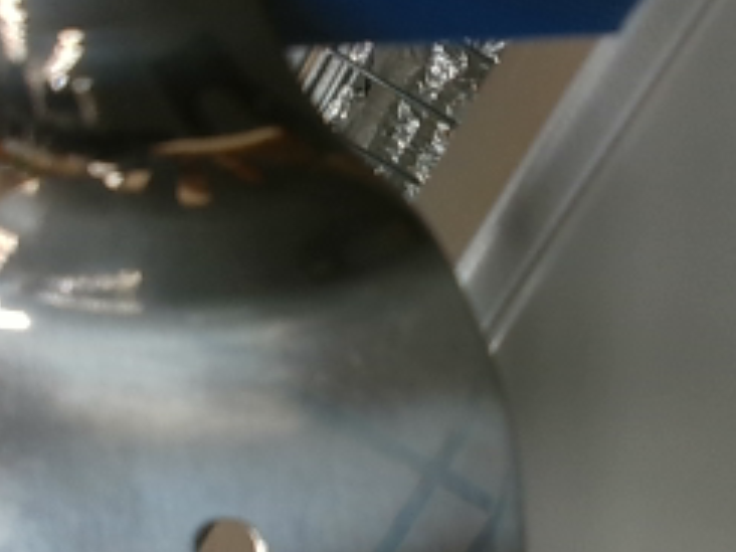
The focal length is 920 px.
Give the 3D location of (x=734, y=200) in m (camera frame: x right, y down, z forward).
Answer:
(0.052, -0.011, 0.129)

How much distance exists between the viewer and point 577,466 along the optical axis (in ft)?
0.468

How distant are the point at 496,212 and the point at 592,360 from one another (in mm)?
27

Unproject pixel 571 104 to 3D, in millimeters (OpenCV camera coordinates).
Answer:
(28, -23, 125)

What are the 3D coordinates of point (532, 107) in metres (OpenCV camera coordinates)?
(0.023, -0.024, 0.128)

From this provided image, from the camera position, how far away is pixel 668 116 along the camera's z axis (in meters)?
0.126

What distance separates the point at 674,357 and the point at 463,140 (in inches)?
1.77

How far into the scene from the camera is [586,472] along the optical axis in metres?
0.143

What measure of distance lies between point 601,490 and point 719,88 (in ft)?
0.206

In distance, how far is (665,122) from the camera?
0.126m

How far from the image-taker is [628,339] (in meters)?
0.136

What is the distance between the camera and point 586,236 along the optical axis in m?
0.131

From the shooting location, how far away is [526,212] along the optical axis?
0.427 ft

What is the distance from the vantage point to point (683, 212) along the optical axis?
0.426ft

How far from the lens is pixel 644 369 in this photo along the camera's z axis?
137 mm

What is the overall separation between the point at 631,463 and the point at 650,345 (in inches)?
0.77
